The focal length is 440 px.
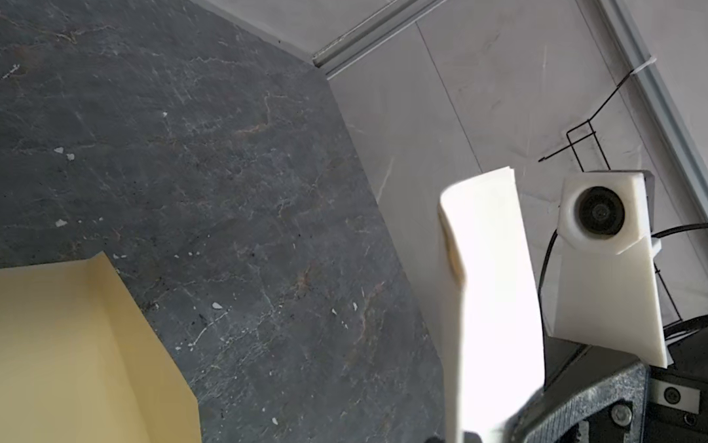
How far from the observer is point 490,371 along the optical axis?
11.4cm

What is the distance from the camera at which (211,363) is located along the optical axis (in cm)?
38.3

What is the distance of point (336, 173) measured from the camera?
694 mm

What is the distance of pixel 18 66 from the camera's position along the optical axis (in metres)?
0.366

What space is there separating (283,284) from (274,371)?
0.090 m

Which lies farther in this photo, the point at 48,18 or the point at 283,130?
the point at 283,130

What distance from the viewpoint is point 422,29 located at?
2.553 feet

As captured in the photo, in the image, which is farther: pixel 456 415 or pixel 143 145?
pixel 143 145

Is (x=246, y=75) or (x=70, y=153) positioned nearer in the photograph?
(x=70, y=153)

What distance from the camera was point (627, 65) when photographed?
0.599 m

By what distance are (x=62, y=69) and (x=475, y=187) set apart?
1.259 ft

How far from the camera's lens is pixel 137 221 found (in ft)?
1.266

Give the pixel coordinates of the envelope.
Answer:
(15, 398)

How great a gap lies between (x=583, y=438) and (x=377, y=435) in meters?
0.393

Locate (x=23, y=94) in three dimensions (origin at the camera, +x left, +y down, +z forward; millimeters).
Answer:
(219, -82, 360)

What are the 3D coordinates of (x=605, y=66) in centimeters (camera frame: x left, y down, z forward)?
(-39.9, -23.2, 62.6)

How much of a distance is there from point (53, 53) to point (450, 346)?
1.364 ft

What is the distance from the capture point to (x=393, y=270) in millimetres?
711

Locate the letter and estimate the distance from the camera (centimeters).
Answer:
(495,318), 11.7 centimeters
